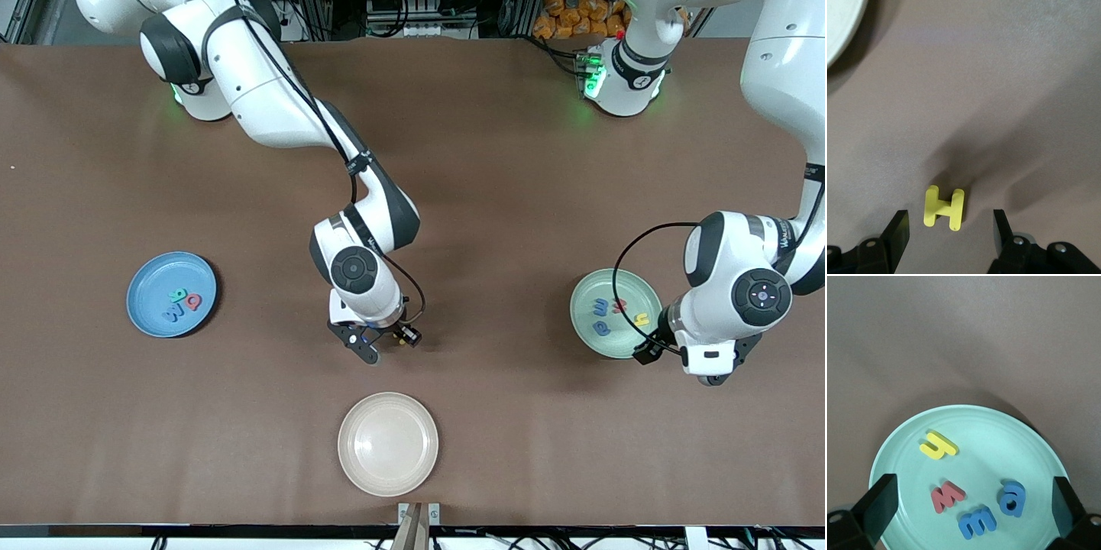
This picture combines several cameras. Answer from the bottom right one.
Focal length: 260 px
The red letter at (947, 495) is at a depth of 26.9cm.
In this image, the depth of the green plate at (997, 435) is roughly 25.9cm.
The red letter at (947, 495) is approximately 3.2cm in width.
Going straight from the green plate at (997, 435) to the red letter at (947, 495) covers 8.1cm.
